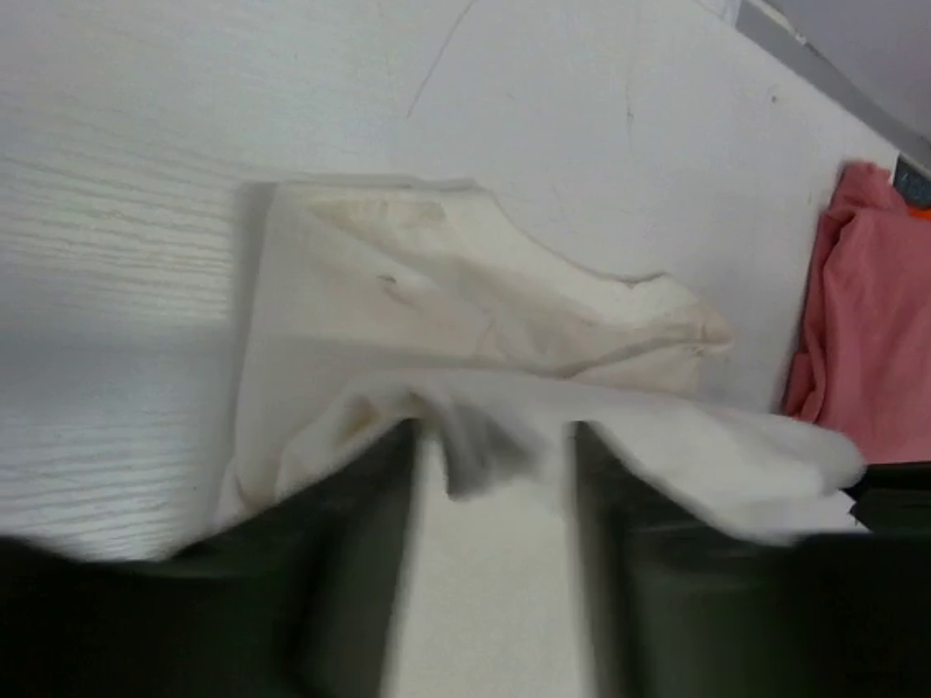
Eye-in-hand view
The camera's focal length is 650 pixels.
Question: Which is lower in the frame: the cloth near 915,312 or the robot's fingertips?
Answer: the robot's fingertips

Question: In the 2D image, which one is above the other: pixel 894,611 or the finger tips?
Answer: the finger tips

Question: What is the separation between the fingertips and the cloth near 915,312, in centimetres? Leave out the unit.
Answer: 42.6

